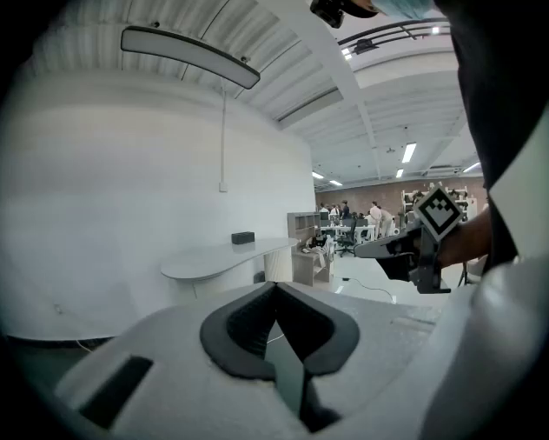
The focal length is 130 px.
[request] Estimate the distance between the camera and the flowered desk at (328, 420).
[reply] Not in the image
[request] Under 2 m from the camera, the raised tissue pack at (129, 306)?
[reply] Can't see any raised tissue pack
[request] Please report the distance between the lens and the desk at (217, 256).
[reply] 0.88 m
[request] What's the distance from my viewpoint to the surface at (291, 129)?
[reply] 2.04 m
